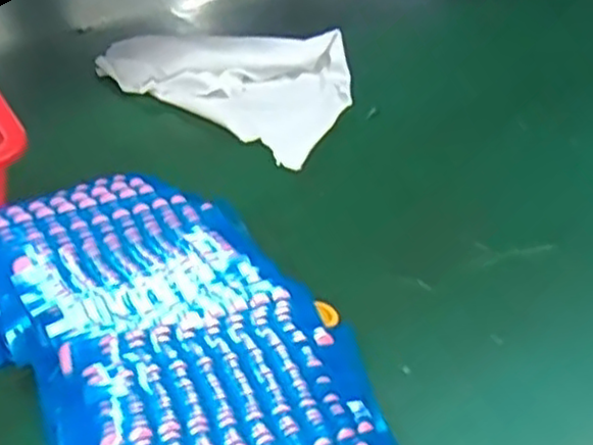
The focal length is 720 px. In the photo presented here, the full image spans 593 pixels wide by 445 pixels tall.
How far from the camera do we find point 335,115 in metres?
0.528

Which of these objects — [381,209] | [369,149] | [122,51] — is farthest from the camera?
[122,51]

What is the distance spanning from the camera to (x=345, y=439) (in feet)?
0.968

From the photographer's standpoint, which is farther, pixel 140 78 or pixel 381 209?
pixel 140 78

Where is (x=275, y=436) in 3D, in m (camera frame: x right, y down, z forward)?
(-0.009, 0.087, 0.293)

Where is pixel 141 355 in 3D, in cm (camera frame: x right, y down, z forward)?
(-6.9, 5.9, 31.8)

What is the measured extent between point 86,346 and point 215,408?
0.070m

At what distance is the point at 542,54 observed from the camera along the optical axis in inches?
53.38

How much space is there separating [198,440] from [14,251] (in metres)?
0.147

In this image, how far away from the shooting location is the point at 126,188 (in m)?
0.412

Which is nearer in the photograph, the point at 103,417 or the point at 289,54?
the point at 103,417

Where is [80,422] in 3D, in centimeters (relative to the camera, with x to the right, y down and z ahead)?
(-9.2, 8.4, 30.2)

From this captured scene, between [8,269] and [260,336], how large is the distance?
0.438 ft

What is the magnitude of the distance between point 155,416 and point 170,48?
1.145ft

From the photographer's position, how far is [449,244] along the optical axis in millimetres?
433

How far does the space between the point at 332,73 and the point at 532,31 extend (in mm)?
926

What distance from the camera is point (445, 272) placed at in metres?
0.412

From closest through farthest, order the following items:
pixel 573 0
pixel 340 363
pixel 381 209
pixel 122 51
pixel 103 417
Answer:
pixel 103 417 < pixel 340 363 < pixel 381 209 < pixel 122 51 < pixel 573 0

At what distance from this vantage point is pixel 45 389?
1.054 feet

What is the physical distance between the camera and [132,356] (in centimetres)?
31.8

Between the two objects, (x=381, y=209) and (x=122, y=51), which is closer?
(x=381, y=209)

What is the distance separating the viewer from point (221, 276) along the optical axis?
36.5cm
